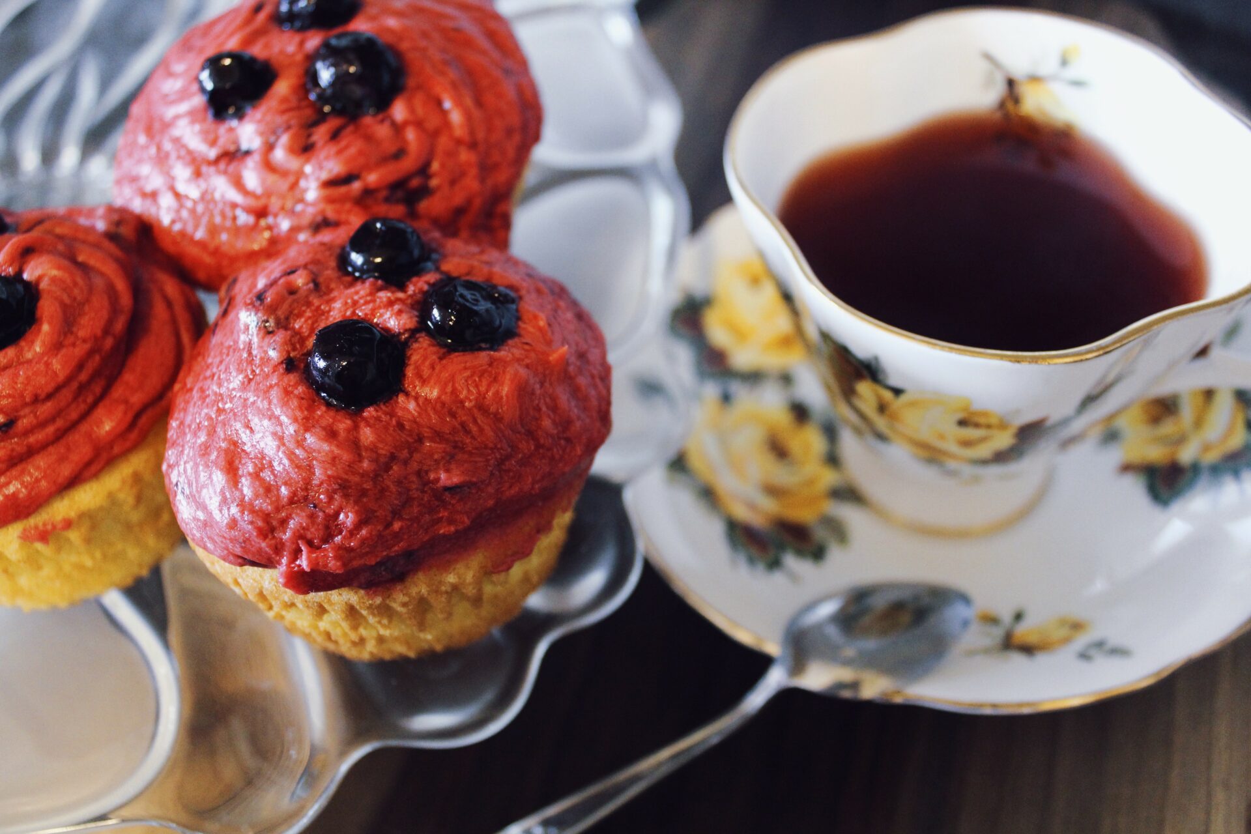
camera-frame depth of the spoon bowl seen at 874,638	24.0 centimetres
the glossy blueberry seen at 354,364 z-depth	18.8 centimetres
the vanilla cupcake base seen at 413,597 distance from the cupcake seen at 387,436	3.4 centimetres
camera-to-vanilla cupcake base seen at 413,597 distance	21.3 centimetres
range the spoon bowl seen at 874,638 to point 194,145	14.7 centimetres
